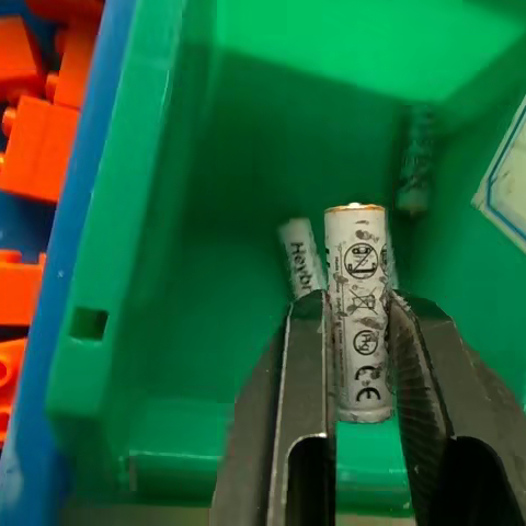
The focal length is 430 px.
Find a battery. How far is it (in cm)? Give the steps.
Position in the image: (355, 227)
Opposite edges: (354, 204), (363, 422)
Span in pixels = sqrt((363 - 354)^2 + (422 - 204)^2) = 218 px
Real span: about 4.8 cm
Depth = focal length * real span / span in pixels = 430 * 4.8 / 218 = 9.5 cm
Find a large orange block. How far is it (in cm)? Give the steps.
Position in the image: (41, 128)
Opposite edges: (21, 195), (46, 102)
Span in pixels = sqrt((46 - 21)^2 + (195 - 102)^2) = 96 px
Real span: about 3.1 cm
Depth = focal length * real span / span in pixels = 430 * 3.1 / 96 = 13.9 cm
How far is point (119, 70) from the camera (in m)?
0.091
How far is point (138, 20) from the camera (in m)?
0.092
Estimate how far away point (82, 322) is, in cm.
8.6
